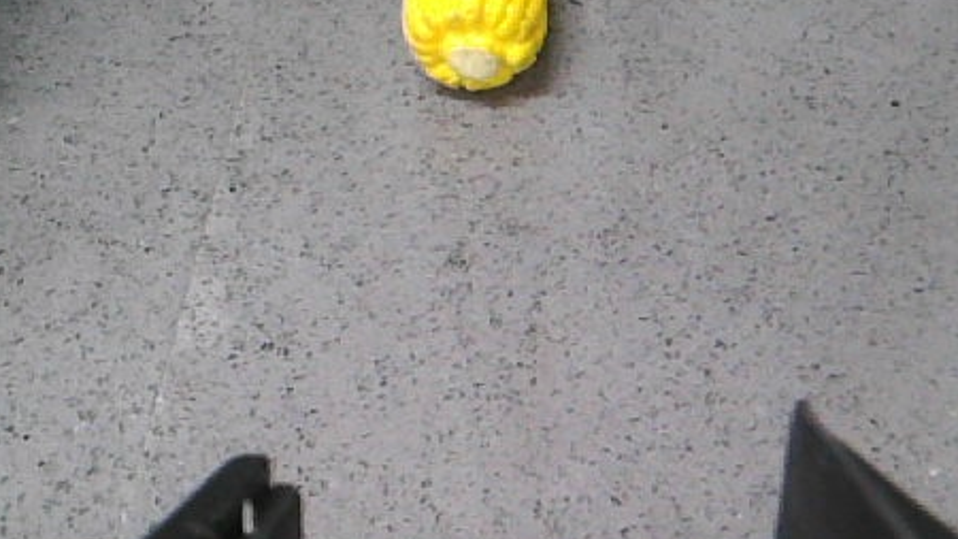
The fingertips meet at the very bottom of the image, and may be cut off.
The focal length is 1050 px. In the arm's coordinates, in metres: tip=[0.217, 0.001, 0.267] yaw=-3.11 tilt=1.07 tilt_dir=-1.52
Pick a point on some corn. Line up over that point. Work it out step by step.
Corn: pixel (473, 3)
Going straight down, the gripper lands: below the image
Error right in the image ≈ -0.022 m
Error up in the image ≈ 0.237 m
Image right, in the arm's axes = (cos(yaw), sin(yaw)) = (cos(-3.11), sin(-3.11)) = (-1.000, -0.032)
Image up, in the arm's axes = (-sin(yaw), cos(yaw)) = (0.032, -1.000)
Move = error right × image right + error up × image up = -0.022 × (-1.000, -0.032) + 0.237 × (0.032, -1.000) = (0.030, -0.236) m
New position = tip + move = (0.217, 0.001) + (0.030, -0.236) = (0.247, -0.235) m
Length of the move = √(0.030² + (-0.236)²) = 0.238 m
Lined up already (within 0.02 m)? 0.238 ≥ 0.02, so no
